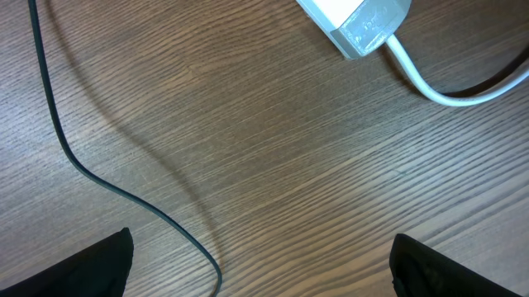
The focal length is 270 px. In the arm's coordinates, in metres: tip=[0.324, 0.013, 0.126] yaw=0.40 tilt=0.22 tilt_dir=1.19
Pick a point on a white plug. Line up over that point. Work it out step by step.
White plug: at (359, 23)
Spot straight below the gripper: (237, 146)
Gap right in the picture ≈ 0.085 m
Gap up in the picture ≈ 0.093 m
Picture right, in the arm's axes = (cos(yaw), sin(yaw)) = (cos(0.40), sin(0.40)) = (0.921, 0.389)
Picture up, in the arm's axes = (-sin(yaw), cos(yaw)) = (-0.389, 0.921)
Move = gap right × picture right + gap up × picture up = 0.085 × (0.921, 0.389) + 0.093 × (-0.389, 0.921) = (0.042, 0.119) m
Target = tip + move = (0.324, 0.013) + (0.042, 0.119) = (0.366, 0.132) m
Length of the move = √(0.042² + 0.119²) = 0.126 m
Lined up already (within 0.02 m)? 0.126 ≥ 0.02, so no
